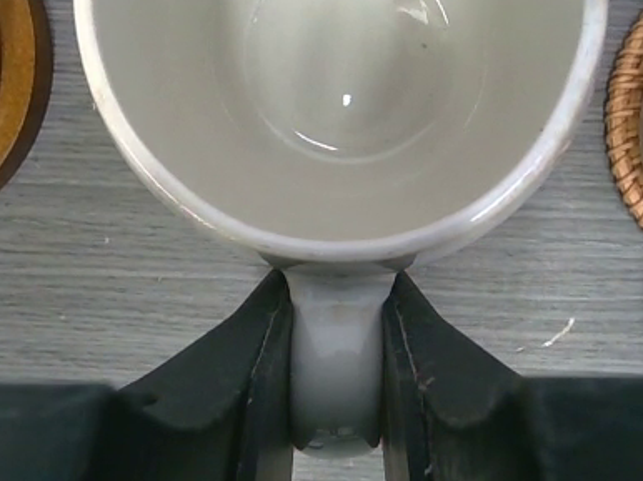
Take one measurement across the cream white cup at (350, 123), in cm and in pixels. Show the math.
True size ≈ 7.2 cm
Edges: (105, 123), (577, 123)
Apparent size = 577 - 105 = 472 px
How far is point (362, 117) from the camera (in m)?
0.166
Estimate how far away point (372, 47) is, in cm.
16.4
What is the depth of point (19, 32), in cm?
18.5
